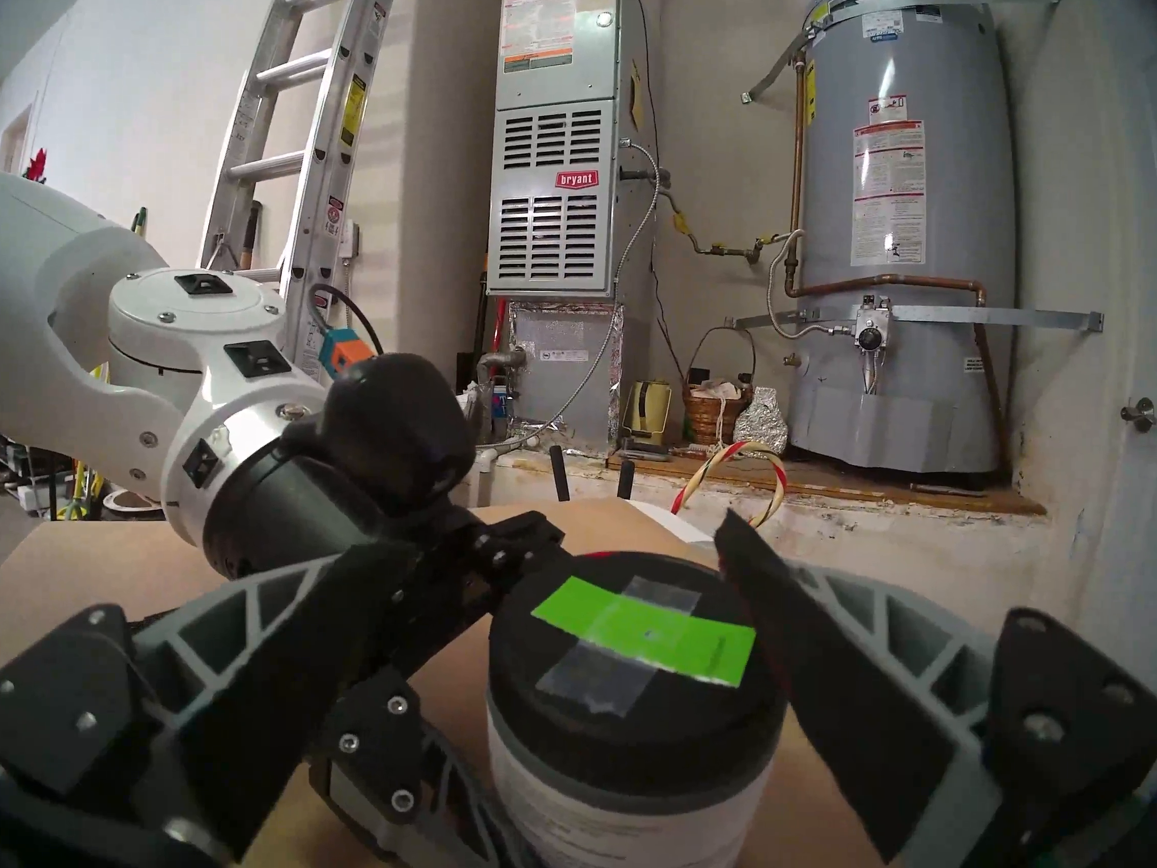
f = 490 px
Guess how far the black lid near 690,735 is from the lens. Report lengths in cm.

8.5 cm.

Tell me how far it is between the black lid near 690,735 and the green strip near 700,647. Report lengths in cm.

2.4 cm.

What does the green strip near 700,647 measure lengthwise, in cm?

5.0 cm.

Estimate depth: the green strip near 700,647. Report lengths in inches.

4.2 in.

